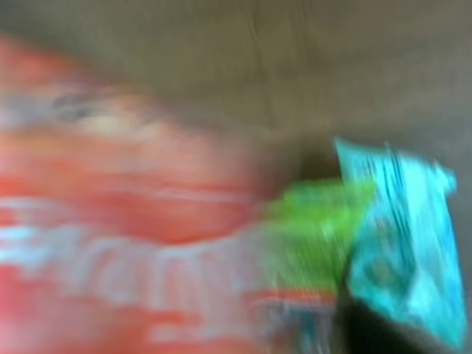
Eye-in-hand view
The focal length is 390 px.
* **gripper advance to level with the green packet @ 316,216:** 12.9 cm
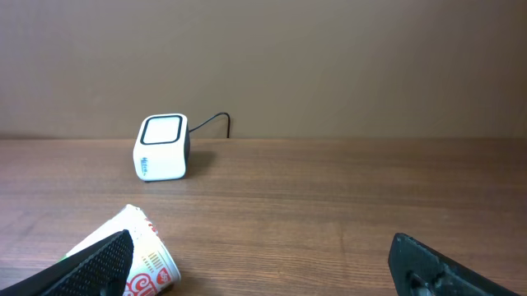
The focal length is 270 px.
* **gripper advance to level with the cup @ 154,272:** 9.9 cm
